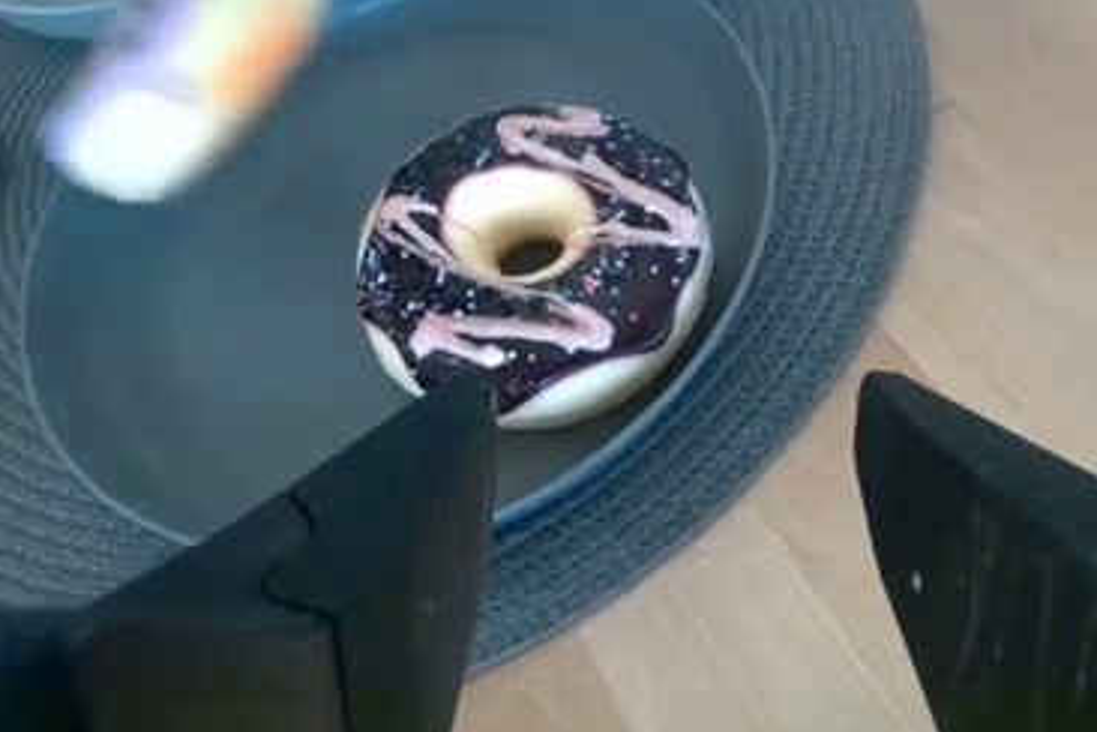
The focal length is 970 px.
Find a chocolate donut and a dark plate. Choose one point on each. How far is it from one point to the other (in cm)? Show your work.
Chocolate donut: at (547, 184), depth ≈ 23.2 cm
Dark plate: at (208, 376), depth ≈ 24.9 cm
Offset across the image ≈ 10.0 cm
Depth offset = 24.9 − 23.2 = 1.7 cm
Straight-line distance = √(offset across the image² + depth offset²) = √(10.0² + 1.7²) = 10.1 cm
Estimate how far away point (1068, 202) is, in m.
0.233
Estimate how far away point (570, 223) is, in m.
0.226
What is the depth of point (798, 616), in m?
0.191
